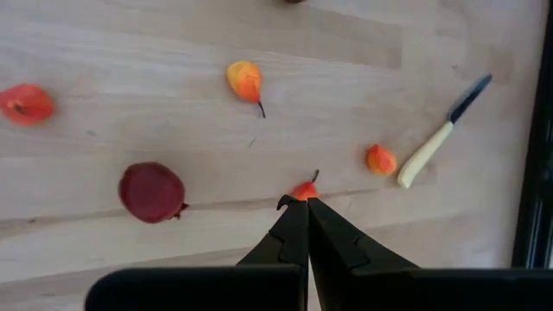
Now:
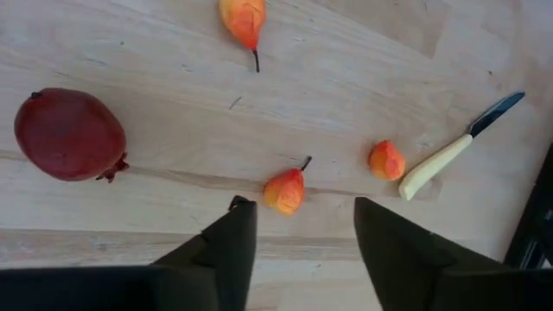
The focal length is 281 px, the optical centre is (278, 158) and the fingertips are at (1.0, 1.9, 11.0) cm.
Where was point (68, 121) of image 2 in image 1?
[150, 183]
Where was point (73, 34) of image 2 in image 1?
[136, 123]
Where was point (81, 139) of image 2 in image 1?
[159, 193]
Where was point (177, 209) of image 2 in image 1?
[224, 230]
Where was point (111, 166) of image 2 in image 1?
[179, 207]
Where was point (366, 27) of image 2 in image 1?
[340, 61]
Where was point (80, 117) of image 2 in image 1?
[155, 178]
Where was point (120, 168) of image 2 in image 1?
[183, 208]
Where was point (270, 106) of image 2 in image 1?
[278, 139]
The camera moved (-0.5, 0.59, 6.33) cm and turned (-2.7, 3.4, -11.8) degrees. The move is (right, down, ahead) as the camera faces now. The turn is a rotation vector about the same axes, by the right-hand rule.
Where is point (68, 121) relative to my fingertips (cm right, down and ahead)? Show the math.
Match in image 1: (150, 183)
Lens distortion: small
Without the rotation = (150, 183) rotated by (2.7, -3.4, 11.8) degrees = (128, 141)
Parallax in x = 128 - 68 = 60 px
Pixels from centre = 128 - 278 = -150 px
Depth = (focal length * move right - pixels from centre * move ahead) / parallax = (281 * (-0.5) - (-150) * 6.33) / 60 = (-140.5 - (-949.5)) / 60 = 809 / 60 = 13.5 cm
Right of the camera = (x - centre x) * depth / focal length = (68 - 278) * 13.5 / 281 = -10.1 cm
Down from the camera = (y - centre y) * depth / focal length = (121 - 158) * 13.5 / 281 = -1.8 cm
Offset = (right, down, depth) - fingertips = (-10.1, -1.8, 13.5) - (1.0, 1.9, 11.0) = (-11.1, -3.7, 2.5) cm
Between the fingers? no
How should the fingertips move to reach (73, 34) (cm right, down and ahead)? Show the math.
Match in image 1: (136, 123)
Lens distortion: small
Without the rotation = (136, 123) rotated by (2.7, -3.4, 11.8) degrees = (125, 77)
Parallax in x = 125 - 73 = 52 px
Pixels from centre = 125 - 278 = -153 px
Depth = (focal length * move right - pixels from centre * move ahead) / parallax = (281 * (-0.5) - (-153) * 6.33) / 52 = (-140.5 - (-968.49)) / 52 = 827.99 / 52 = 15.9 cm
Right of the camera ≈ -11.8 cm
Down from the camera ≈ -7.2 cm
Offset = (right, down, depth) - fingertips = (-11.8, -7.2, 15.9) - (1.0, 1.9, 11.0) = (-12.8, -9.1, 4.9) cm
Between the fingers? no
